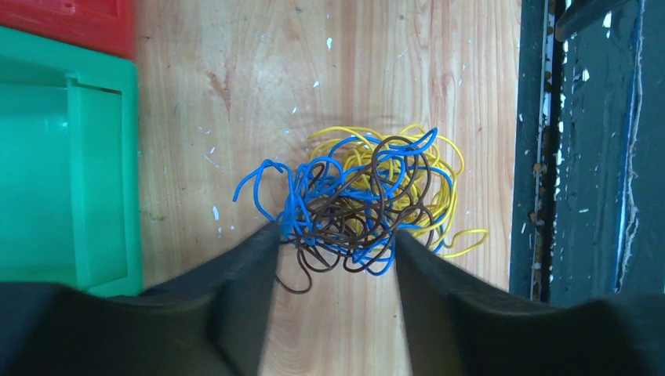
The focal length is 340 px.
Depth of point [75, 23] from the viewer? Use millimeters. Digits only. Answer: 137
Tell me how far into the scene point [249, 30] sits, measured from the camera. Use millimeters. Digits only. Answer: 197
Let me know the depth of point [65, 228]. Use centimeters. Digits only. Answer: 18.6
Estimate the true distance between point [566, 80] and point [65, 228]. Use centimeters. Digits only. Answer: 34.6
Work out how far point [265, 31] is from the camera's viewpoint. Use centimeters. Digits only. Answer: 19.9
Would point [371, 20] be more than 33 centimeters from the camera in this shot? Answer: No
